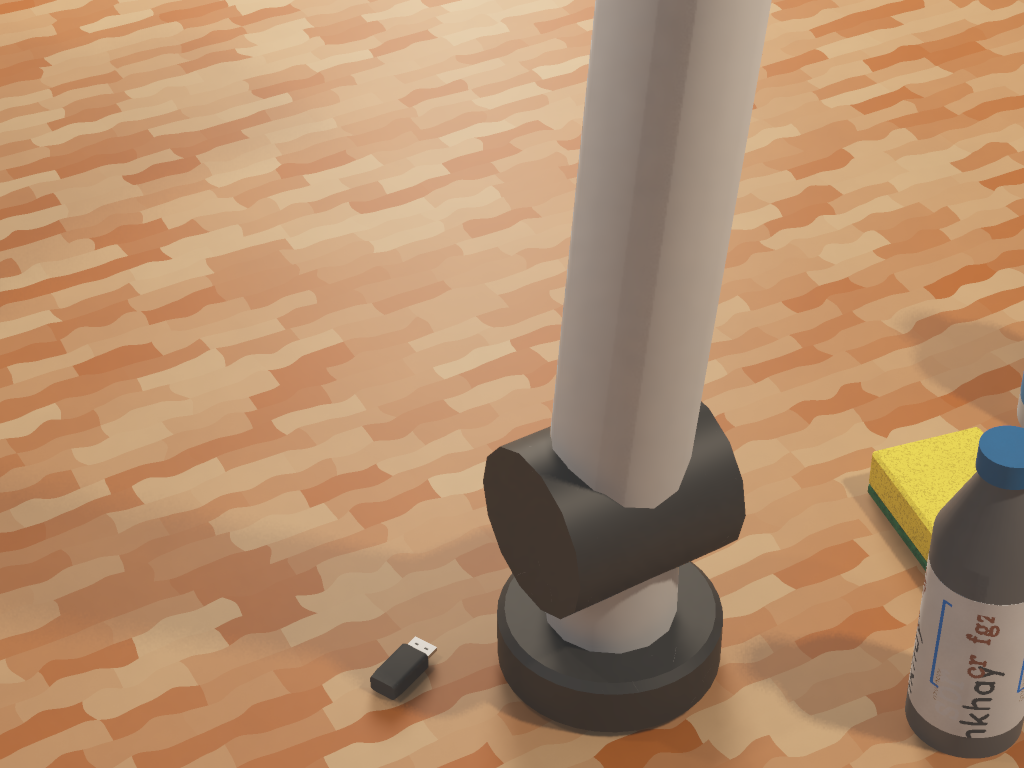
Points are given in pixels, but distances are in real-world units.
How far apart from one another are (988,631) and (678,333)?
21.7 cm

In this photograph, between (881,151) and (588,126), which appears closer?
(588,126)

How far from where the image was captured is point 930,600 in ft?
3.200

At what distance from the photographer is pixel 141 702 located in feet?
3.436

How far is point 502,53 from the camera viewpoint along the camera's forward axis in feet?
5.169

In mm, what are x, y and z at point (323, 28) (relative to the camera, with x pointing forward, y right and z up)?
(1610, -148, 279)

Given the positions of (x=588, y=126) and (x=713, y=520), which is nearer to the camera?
(x=588, y=126)

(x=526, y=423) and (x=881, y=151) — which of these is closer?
(x=526, y=423)

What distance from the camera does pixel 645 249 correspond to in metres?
0.849

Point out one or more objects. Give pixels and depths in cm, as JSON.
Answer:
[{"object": "bottle", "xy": [974, 611], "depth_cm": 95.4}]

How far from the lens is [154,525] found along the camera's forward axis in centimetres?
115.3

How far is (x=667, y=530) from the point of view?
3.186ft

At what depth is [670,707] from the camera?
1.023 m

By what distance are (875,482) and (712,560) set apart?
107 mm

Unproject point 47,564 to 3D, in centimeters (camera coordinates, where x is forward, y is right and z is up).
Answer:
(112.9, -25.5, -9.9)

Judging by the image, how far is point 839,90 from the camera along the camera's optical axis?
5.008 feet

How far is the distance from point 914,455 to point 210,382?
425mm

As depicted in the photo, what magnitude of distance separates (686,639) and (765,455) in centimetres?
19.7
